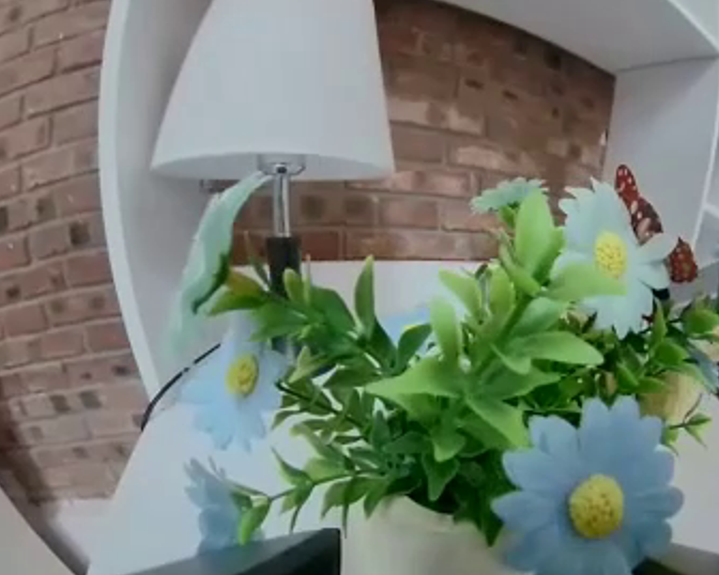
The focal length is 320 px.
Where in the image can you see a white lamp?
(277, 73)

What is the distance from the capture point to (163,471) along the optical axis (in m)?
0.210

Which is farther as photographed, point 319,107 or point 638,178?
point 638,178

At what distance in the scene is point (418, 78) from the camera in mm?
539

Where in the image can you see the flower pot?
[437,563]

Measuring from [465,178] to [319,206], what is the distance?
0.267 m

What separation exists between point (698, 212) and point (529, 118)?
0.367 meters

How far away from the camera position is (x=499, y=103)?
568 mm

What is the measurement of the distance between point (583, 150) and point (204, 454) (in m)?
0.839

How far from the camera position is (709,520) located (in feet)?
0.318

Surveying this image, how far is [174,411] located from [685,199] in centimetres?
73.3

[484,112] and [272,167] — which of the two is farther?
[484,112]

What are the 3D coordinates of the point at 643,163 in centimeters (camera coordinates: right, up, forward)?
(47.8, 26.1, 44.4)

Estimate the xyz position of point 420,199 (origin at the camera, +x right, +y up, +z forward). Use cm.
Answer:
(10.4, 16.1, 59.2)

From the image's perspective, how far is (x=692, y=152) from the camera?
34.6cm

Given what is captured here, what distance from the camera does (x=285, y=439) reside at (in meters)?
0.244

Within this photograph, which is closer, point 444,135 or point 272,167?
point 272,167

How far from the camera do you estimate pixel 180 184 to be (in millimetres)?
376

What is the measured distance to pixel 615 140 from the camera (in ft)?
1.660
